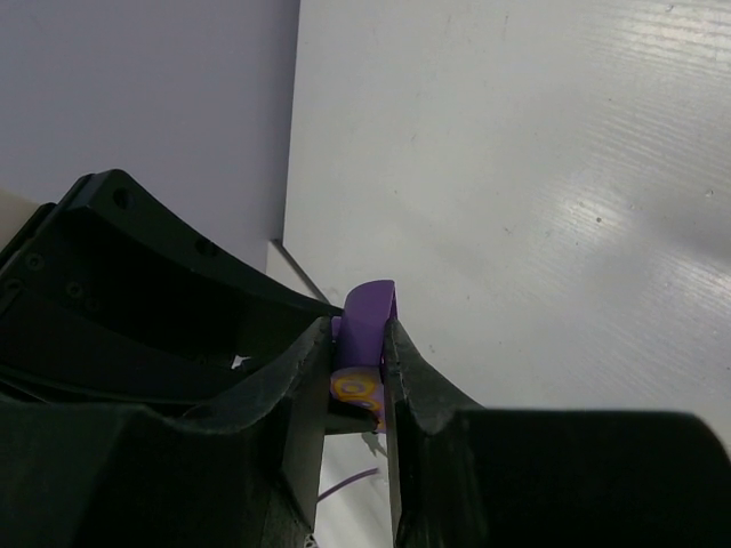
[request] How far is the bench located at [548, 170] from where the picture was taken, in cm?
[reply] Roughly 31.4cm.
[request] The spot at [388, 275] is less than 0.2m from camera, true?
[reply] No.
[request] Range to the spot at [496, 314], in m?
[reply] Roughly 0.379m.
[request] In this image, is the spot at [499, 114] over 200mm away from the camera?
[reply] Yes.
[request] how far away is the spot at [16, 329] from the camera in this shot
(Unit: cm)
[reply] Roughly 12.1cm.
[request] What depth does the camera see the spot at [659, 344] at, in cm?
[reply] Roughly 26.8cm.
